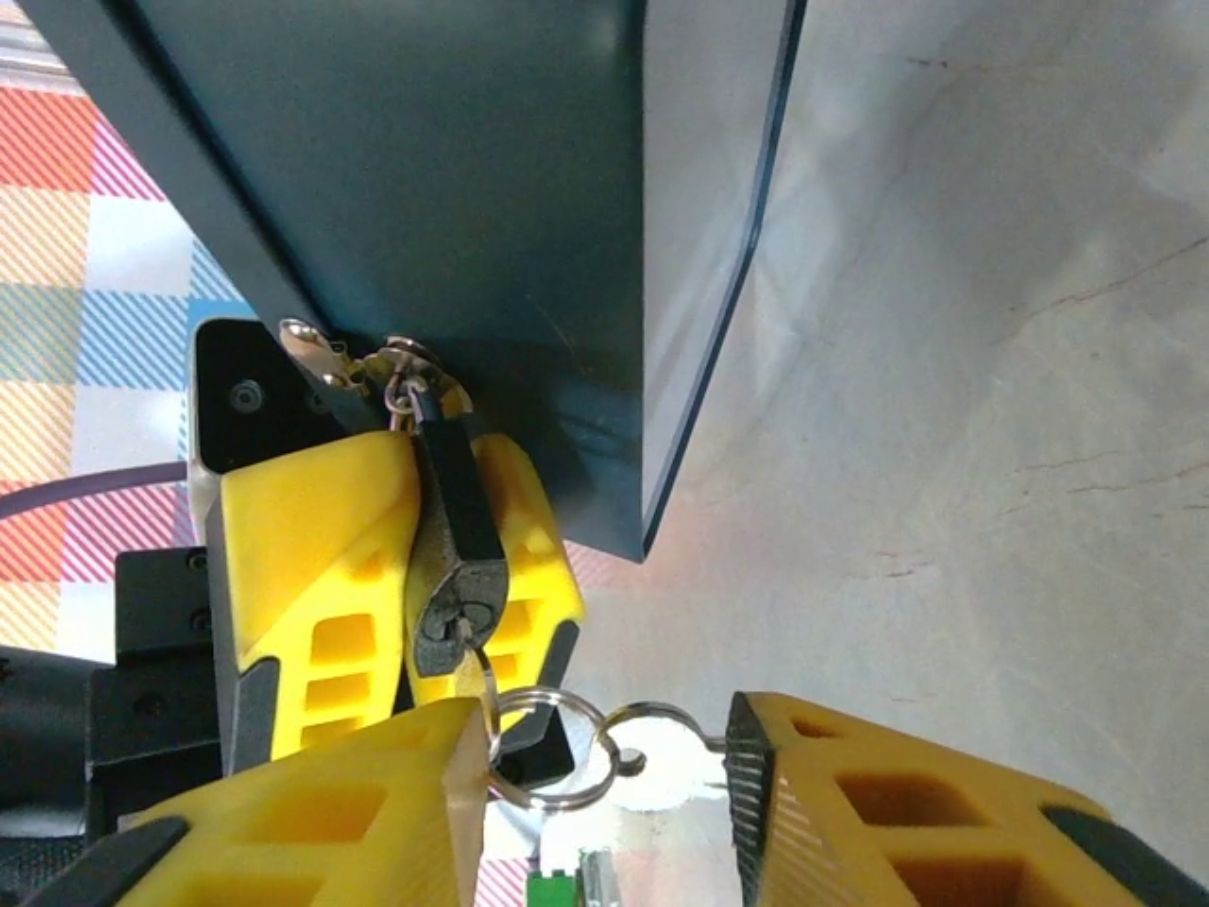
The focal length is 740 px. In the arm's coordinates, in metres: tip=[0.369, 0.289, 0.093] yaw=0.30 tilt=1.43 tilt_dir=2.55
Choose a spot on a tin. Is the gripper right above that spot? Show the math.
Tin: at (473, 189)
Where the gripper would land: (1133, 737)
Offset right in the picture: about 0.026 m, after correcting for the viewing angle (in raw pixels, the point is left of the landing spot)
Offset up in the picture: about 0.060 m
Picture right, in the arm's axes = (cos(yaw), sin(yaw)) = (cos(0.30), sin(0.30)) = (0.955, 0.296)
Picture up, in the arm's axes = (-sin(yaw), cos(yaw)) = (-0.296, 0.955)
Move = offset right * picture right + offset up * picture up = 0.026 * (0.955, 0.296) + 0.060 * (-0.296, 0.955) = (0.007, 0.065) m
Target = tip + move = (0.369, 0.289) + (0.007, 0.065) = (0.376, 0.354) m
Length of the move = sqrt(0.007^2 + 0.065^2) = 0.065 m
Lined up (within 0.02 m)? 0.065 >= 0.02, so no
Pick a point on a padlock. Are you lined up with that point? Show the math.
Padlock: at (459, 567)
Where the gripper would land: (1133, 737)
Offset right in the picture: about -0.007 m
Offset up in the picture: about 0.023 m
Picture right, in the arm's axes = (cos(yaw), sin(yaw)) = (cos(0.30), sin(0.30)) = (0.955, 0.296)
Picture up, in the arm's axes = (-sin(yaw), cos(yaw)) = (-0.296, 0.955)
Move = offset right * picture right + offset up * picture up = -0.007 * (0.955, 0.296) + 0.023 * (-0.296, 0.955) = (-0.013, 0.020) m
Target = tip + move = (0.369, 0.289) + (-0.013, 0.020) = (0.356, 0.309) m
Length of the move = sqrt((-0.013)^2 + 0.020^2) = 0.024 m
Lined up (within 0.02 m)? 0.024 >= 0.02, so no
